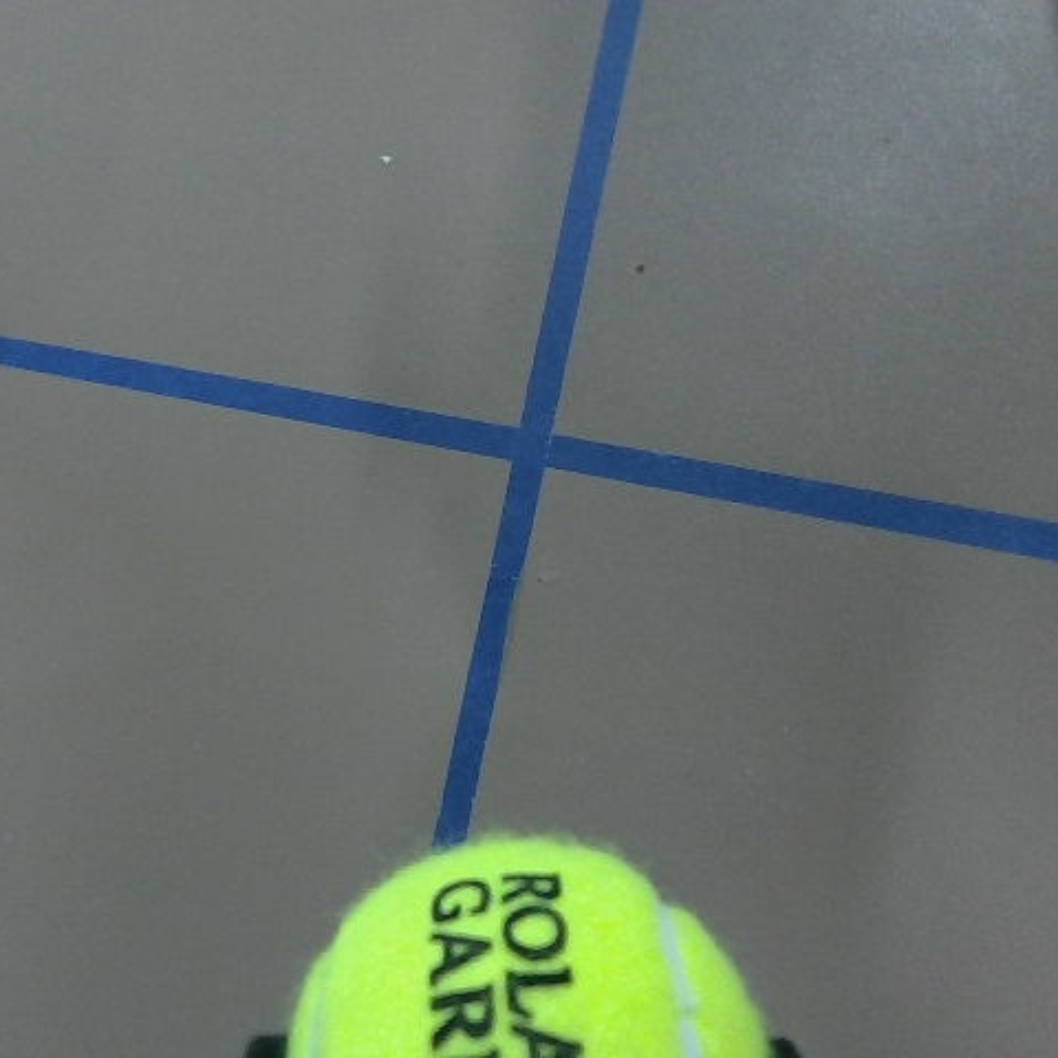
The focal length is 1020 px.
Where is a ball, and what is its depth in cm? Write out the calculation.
Location: (508, 946)
Edge pixels: (329, 946), (717, 946)
Apparent size = 717 - 329 = 388 px
Actual size ≈ 4.5 cm
Depth = focal length × actual size / apparent size = 1020 × 4.5 / 388 = 11.8 cm
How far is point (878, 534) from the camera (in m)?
0.283
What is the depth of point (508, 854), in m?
0.124
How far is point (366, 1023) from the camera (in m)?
0.105
